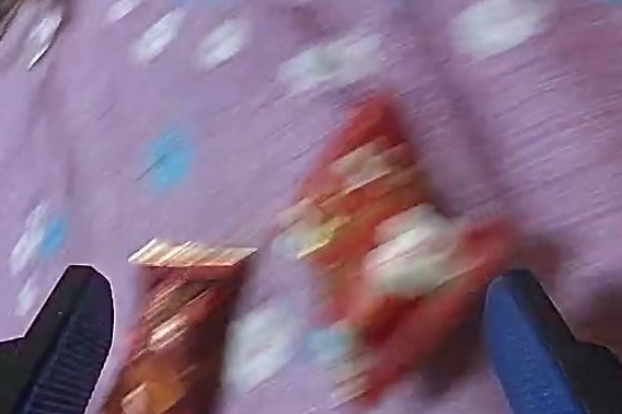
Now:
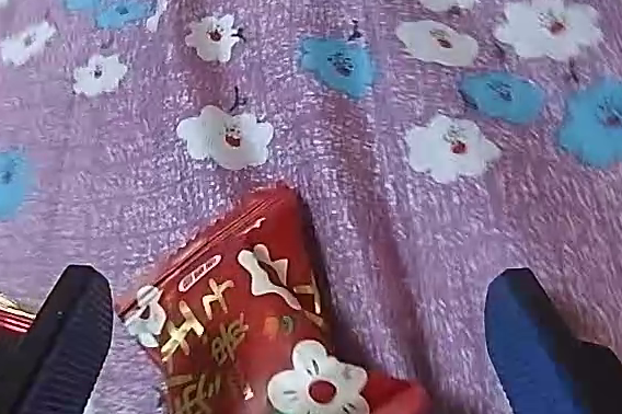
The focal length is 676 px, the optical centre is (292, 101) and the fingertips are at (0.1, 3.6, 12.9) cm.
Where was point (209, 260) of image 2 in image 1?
[333, 170]
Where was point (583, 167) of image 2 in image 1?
[619, 3]
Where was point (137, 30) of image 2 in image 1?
out of view
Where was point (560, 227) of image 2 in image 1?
[606, 65]
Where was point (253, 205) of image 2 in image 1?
[353, 116]
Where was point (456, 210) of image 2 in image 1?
[515, 73]
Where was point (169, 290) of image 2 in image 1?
[308, 205]
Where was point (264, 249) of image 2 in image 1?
[372, 147]
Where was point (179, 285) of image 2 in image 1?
[315, 198]
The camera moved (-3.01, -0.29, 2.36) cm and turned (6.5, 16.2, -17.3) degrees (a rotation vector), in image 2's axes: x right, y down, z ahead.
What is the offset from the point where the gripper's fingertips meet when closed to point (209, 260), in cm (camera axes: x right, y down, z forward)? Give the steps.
Match in image 1: (333, 170)
Lens distortion: small
With the camera's turn undone = (333, 170) rotated by (-6.5, -16.2, 17.3) degrees = (105, 231)
Shift in x = 105 - 209 = -104 px
Pixels from centre = 105 - 292 = -187 px
Depth = (focal length × move right - pixels from centre × move ahead) / shift = (676 × (-3.01) - (-187) × 2.36) / (-104) = (-2034.76 - (-441.32)) / (-104) = -1593.44 / (-104) = 15.3 cm
Right of the camera = (x - centre x) × depth / focal length = (209 - 292) × 15.3 / 676 = -1.9 cm
Down from the camera = (y - centre y) × depth / focal length = (260 - 101) × 15.3 / 676 = 3.6 cm
Offset = (right, down, depth) - fingertips = (-1.9, 3.6, 15.3) - (0.1, 3.6, 12.9) = (-2.0, 0.0, 2.4) cm
Would the fingertips close on that exact spot? no
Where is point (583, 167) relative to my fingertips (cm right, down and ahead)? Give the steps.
Match in image 1: (619, 3)
Lens distortion: significant, but it mostly cancels in the depth
With the camera's turn undone = (619, 3) rotated by (-6.5, -16.2, 17.3) degrees = (410, 150)
Shift in x = 410 - 583 = -173 px
Pixels from centre = 410 - 292 = 118 px
Depth = (focal length × move right - pixels from centre × move ahead) / shift = (676 × (-3.01) - 118 × 2.36) / (-173) = (-2034.76 - 278.48) / (-173) = -2313.24 / (-173) = 13.4 cm
Right of the camera ≈ 6.2 cm
Down from the camera ≈ 1.4 cm
Offset = (right, down, depth) - fingertips = (6.2, 1.4, 13.4) - (0.1, 3.6, 12.9) = (6.1, -2.2, 0.5) cm
Would the fingertips close on that exact spot? no
